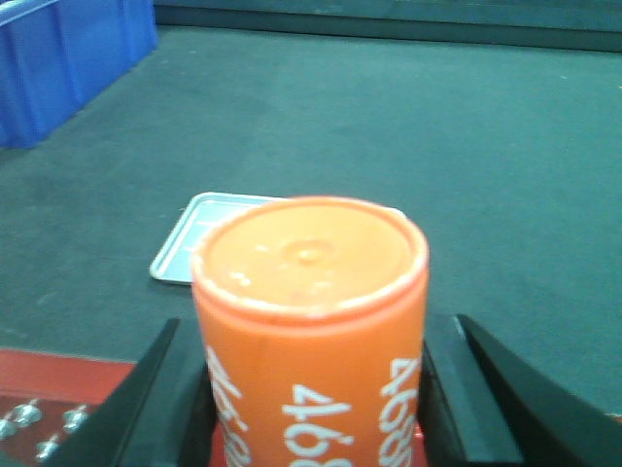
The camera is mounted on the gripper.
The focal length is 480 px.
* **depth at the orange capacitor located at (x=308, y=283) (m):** 0.078
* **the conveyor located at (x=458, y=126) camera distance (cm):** 71.3
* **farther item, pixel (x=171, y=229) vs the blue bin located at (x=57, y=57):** blue bin located at (x=57, y=57)
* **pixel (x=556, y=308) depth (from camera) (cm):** 42.5
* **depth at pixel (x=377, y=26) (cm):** 104.2
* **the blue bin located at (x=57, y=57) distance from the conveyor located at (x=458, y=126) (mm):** 568
